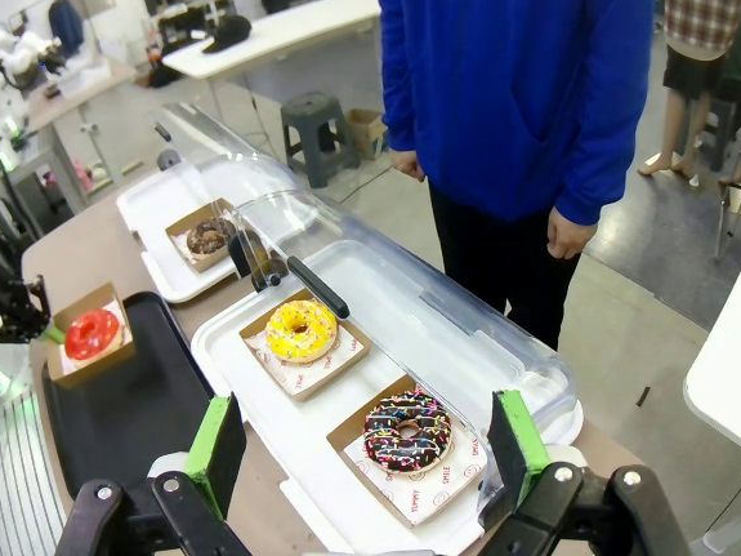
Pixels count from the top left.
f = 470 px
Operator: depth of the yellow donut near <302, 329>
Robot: 60.8 centimetres
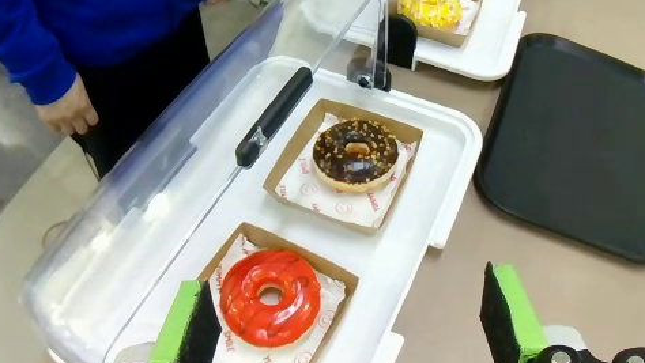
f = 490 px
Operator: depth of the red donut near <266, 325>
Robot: 39.9 centimetres
